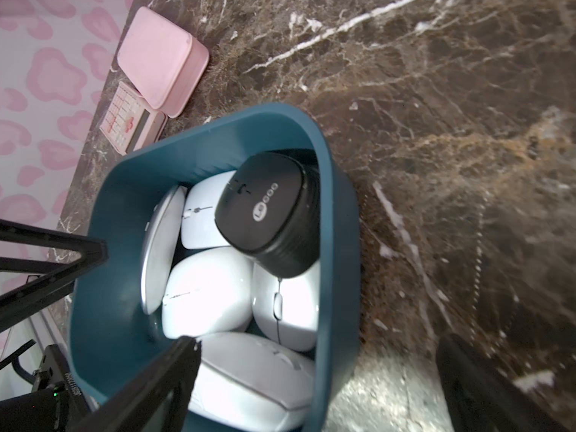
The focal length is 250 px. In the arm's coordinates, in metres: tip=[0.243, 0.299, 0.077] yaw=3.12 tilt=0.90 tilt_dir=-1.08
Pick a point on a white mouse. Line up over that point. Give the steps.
White mouse: pixel (207, 298)
Going straight down, the gripper lands at: (315, 350)
Gap right in the picture ≈ -0.112 m
Gap up in the picture ≈ 0.013 m
Picture right, in the arm's axes = (cos(yaw), sin(yaw)) = (cos(3.12), sin(3.12)) = (-1.000, 0.022)
Picture up, in the arm's axes = (-sin(yaw), cos(yaw)) = (-0.022, -1.000)
Move = gap right * picture right + gap up * picture up = -0.112 * (-1.000, 0.022) + 0.013 * (-0.022, -1.000) = (0.112, -0.015) m
Goal = tip + move = (0.243, 0.299) + (0.112, -0.015) = (0.355, 0.284) m
Distance to move = sqrt(0.112^2 + (-0.015)^2) = 0.113 m
Already lined up (within 0.02 m)? 0.113 >= 0.02, so no
